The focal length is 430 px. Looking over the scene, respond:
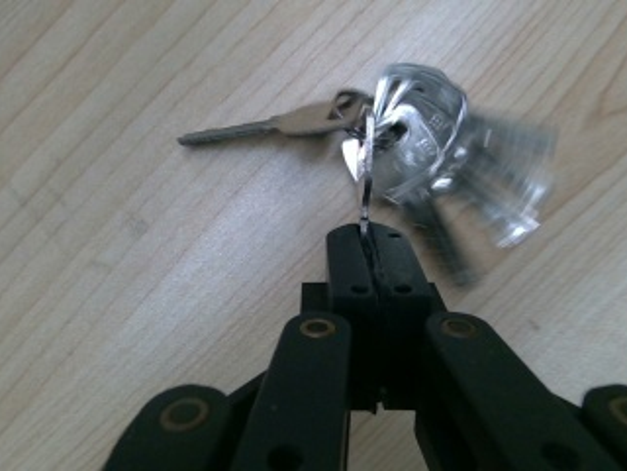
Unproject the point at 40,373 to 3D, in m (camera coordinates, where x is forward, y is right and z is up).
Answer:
(0.126, -0.081, -0.041)

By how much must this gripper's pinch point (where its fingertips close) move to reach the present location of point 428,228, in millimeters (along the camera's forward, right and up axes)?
(2, 20, 9)

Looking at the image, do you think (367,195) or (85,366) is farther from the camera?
(85,366)

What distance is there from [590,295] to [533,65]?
66mm

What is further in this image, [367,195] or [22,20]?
[22,20]

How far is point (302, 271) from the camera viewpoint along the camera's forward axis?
0.121 m

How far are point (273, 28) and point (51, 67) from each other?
6.6 centimetres

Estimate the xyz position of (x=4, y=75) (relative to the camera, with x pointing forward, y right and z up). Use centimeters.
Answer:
(12.5, -9.1, 4.7)

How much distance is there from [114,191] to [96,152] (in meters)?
0.013

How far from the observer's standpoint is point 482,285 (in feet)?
0.389

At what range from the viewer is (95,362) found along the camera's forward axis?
0.125 metres

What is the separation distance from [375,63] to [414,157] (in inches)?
1.55

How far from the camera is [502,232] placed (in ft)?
0.388

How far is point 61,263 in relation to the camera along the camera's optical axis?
4.92 inches

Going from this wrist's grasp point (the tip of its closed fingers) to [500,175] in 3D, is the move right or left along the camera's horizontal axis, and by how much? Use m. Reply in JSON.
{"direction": "right", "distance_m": 0.041}

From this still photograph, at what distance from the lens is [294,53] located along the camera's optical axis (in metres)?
0.121

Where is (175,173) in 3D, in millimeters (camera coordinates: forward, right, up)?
(123, -40, 18)

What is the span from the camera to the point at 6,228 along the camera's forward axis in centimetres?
12.6

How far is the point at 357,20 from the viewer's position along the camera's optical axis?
120mm

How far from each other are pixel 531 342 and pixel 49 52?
16.2 centimetres

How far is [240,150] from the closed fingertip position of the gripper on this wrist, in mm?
46

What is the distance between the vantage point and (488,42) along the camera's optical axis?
118mm

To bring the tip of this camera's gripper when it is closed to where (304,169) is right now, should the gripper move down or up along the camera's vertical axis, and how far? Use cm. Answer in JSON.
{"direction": "up", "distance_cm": 2.6}

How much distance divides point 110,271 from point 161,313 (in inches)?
0.75
